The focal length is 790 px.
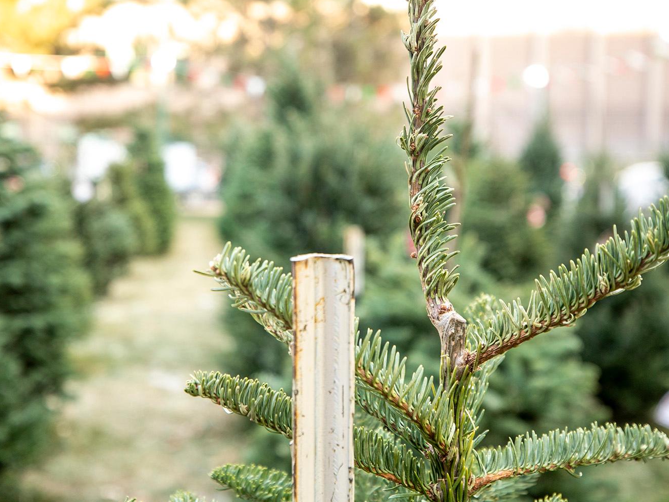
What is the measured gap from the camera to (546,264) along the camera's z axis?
27.0 ft

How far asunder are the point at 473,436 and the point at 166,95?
91.5ft

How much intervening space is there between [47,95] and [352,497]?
1984 centimetres

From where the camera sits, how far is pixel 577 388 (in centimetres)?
339

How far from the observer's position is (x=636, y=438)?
0.85 meters

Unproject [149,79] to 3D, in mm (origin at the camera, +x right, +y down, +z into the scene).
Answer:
(-5373, -4976, 22495)

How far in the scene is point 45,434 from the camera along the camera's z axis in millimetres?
4831

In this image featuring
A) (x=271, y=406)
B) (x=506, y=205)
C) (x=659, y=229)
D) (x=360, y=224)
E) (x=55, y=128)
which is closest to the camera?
(x=659, y=229)

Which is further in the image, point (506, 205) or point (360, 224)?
point (506, 205)

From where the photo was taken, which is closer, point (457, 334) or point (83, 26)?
point (457, 334)

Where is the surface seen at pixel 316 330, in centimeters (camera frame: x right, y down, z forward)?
(-2, 7, 70)

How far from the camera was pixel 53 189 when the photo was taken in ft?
23.6

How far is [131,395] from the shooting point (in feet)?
24.2

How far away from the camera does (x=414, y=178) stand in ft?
2.52

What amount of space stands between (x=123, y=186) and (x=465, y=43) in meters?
21.2

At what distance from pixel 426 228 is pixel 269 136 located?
9.17m

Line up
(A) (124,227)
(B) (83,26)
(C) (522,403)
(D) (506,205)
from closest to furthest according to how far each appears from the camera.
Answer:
(C) (522,403) → (D) (506,205) → (A) (124,227) → (B) (83,26)

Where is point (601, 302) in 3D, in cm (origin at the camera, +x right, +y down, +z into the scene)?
(230, 44, 704)

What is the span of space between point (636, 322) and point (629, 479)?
1.39 m

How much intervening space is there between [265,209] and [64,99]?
15797 mm

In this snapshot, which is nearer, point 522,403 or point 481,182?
point 522,403

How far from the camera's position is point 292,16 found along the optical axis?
2462cm

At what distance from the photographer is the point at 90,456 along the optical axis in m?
5.82
